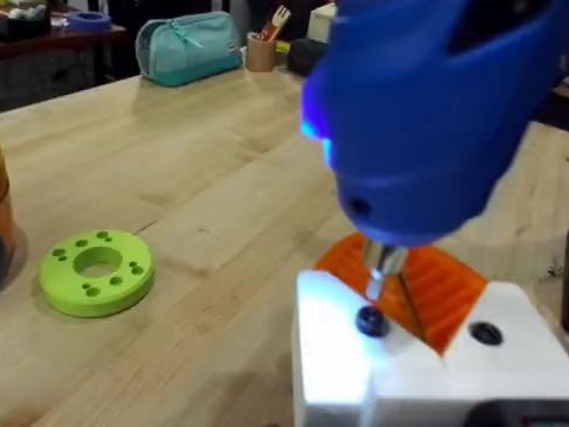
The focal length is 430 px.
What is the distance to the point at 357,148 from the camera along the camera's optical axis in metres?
0.085

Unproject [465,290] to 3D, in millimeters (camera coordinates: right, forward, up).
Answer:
(47, 112, -20)

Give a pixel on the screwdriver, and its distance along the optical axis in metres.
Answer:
(436,107), 0.073 metres

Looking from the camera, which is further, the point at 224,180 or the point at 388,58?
the point at 224,180

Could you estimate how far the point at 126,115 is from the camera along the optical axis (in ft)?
1.973

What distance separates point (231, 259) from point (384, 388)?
33.4 cm

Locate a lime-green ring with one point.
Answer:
(96, 272)

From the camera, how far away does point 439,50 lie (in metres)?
0.068

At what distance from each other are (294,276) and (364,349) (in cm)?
30.7

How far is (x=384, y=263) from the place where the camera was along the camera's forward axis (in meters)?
0.108

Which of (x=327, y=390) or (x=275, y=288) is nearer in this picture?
(x=327, y=390)

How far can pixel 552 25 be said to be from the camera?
0.221 ft

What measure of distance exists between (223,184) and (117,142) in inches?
6.04

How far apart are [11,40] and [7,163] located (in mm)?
728

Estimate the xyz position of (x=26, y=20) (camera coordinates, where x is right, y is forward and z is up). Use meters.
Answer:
(-0.613, 1.021, 0.458)

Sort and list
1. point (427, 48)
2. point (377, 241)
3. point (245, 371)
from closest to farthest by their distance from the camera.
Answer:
point (427, 48)
point (377, 241)
point (245, 371)

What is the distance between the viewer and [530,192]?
1.911 ft

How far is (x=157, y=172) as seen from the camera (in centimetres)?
49.7

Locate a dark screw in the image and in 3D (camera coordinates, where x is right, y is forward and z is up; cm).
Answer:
(369,320), at (1.8, 9.2, -2.3)

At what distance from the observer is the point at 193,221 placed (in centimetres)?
43.5
